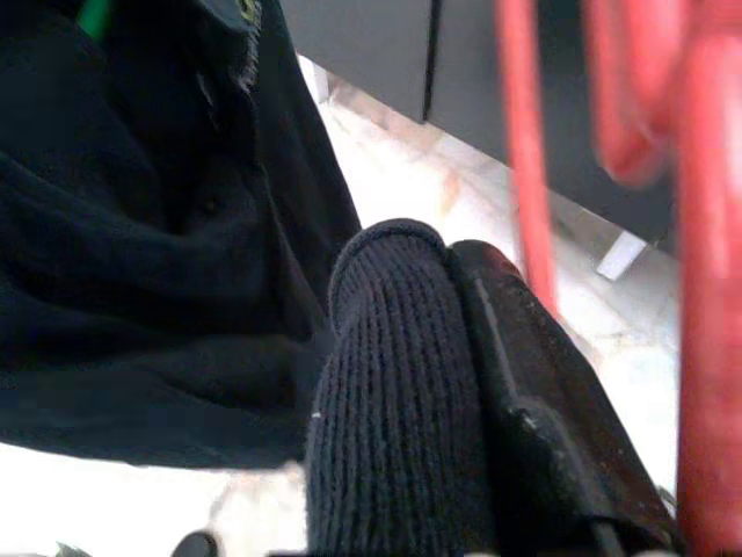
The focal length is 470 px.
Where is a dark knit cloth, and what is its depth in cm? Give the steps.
Pixel: (415, 451)
Edge pixels: (318, 387), (477, 387)
Size in the image = 477 - 318 = 159 px
Real size ≈ 2.0 cm
Distance = focal length × real size / size in the image = 470 × 2.0 / 159 = 5.9 cm
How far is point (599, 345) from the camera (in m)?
0.764
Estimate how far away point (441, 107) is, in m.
0.699
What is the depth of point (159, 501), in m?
0.695
